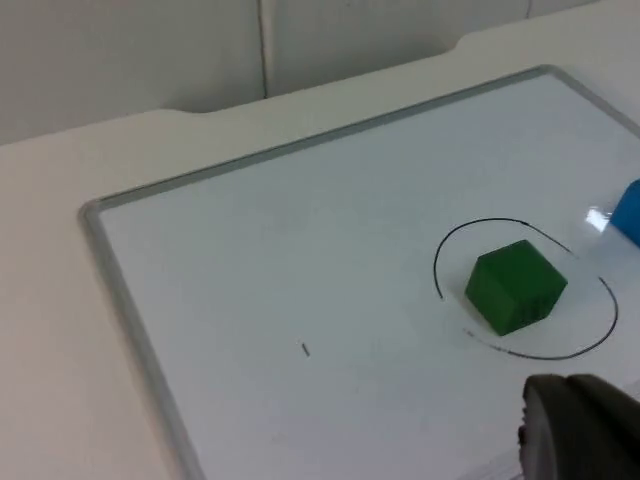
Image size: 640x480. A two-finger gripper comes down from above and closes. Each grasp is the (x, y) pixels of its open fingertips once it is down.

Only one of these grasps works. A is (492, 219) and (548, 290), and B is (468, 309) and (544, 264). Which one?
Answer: B

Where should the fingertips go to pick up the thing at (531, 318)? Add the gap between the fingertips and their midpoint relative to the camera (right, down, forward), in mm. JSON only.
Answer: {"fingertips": [[473, 257], [553, 331]], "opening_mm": 89, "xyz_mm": [152, 34, 497]}

